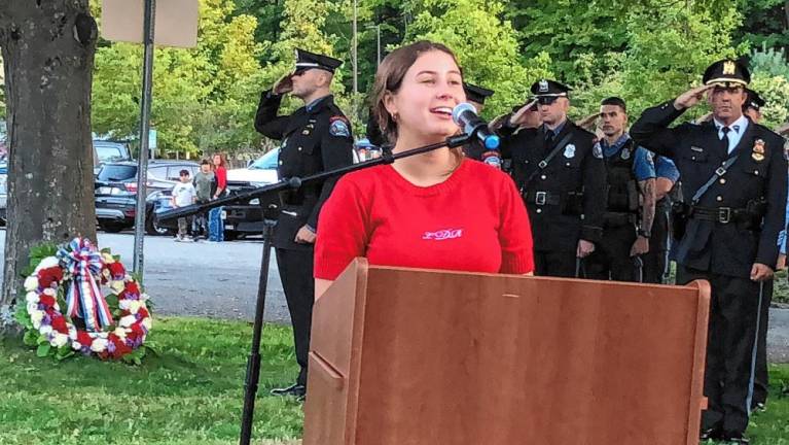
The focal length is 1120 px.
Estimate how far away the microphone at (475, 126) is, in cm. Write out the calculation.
Opposite edges: (456, 105), (492, 150)
True size across the view ~ 15.3 cm
Size in pixels = sqrt((492 - 456)**2 + (150 - 105)**2) = 58 px
Distance from the camera = focal length * true size / size in pixels = 1120 * 15.3 / 58 = 295.4 cm
